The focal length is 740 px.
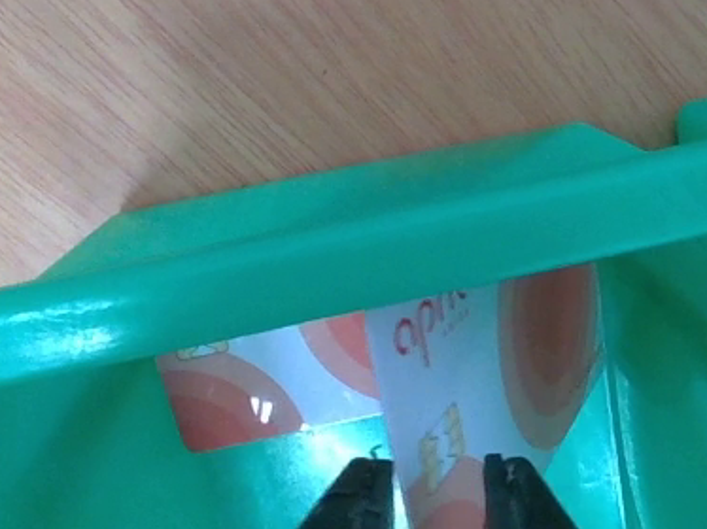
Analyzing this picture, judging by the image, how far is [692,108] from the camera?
14.8 cm

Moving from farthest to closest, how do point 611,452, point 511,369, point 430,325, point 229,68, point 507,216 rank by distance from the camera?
point 611,452
point 229,68
point 511,369
point 430,325
point 507,216

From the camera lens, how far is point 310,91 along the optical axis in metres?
0.15

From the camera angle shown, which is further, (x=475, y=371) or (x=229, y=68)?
(x=229, y=68)

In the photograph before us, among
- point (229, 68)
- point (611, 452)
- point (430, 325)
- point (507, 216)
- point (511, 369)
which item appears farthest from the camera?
point (611, 452)

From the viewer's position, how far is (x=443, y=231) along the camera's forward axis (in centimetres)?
7.9

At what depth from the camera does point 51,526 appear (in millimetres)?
112

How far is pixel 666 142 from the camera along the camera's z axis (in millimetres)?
153

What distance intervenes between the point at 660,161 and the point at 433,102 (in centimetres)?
7.9

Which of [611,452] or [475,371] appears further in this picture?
[611,452]

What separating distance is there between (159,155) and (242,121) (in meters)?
0.02

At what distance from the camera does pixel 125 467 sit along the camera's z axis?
0.14 metres

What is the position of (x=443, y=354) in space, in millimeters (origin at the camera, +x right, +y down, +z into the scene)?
(13, 13, 108)

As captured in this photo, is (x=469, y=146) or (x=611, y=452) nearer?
(x=469, y=146)

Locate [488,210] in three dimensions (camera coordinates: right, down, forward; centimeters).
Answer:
(1.5, -0.6, 7.8)

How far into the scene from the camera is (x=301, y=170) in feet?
0.51

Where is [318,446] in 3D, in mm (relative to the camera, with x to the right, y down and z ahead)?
(-8, 42, 174)

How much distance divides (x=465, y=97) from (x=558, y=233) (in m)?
0.08

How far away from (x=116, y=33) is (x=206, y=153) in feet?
0.09

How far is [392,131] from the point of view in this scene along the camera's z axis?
15.3 centimetres

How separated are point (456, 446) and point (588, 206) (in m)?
0.05

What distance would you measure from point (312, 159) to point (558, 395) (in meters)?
0.07

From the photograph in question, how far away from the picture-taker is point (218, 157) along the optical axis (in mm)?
156
